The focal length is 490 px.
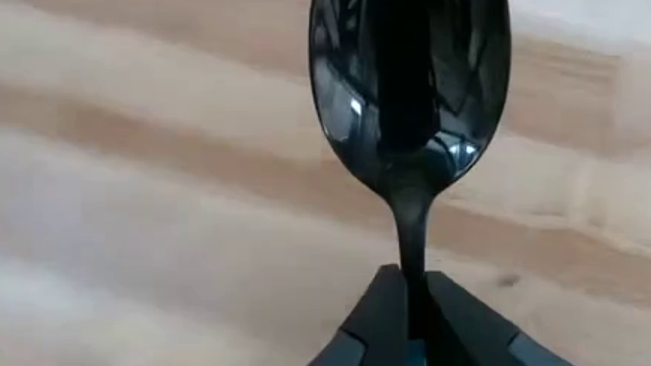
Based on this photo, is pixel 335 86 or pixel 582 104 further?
pixel 582 104

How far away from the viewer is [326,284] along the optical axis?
0.516 feet

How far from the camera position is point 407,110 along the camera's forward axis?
96mm

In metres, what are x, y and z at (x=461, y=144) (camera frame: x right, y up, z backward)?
(0.028, 0.008, -0.098)

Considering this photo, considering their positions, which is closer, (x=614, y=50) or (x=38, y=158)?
(x=614, y=50)

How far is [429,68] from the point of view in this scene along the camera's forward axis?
94 millimetres

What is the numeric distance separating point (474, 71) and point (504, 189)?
0.071m

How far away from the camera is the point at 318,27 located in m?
0.102

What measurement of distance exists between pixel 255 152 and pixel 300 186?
20 mm

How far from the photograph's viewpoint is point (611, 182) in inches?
5.93

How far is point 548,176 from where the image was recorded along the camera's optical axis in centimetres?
15.4

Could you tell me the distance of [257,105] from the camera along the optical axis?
0.561 feet

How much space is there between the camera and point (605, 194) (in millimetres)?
150

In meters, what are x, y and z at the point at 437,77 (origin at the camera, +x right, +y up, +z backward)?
(0.022, 0.021, -0.095)

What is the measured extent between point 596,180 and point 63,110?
0.602 ft

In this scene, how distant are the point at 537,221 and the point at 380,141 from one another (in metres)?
0.081

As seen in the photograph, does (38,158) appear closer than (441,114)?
No

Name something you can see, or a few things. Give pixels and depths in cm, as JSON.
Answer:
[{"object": "teal-handled spoon", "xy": [410, 56], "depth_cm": 9.5}]
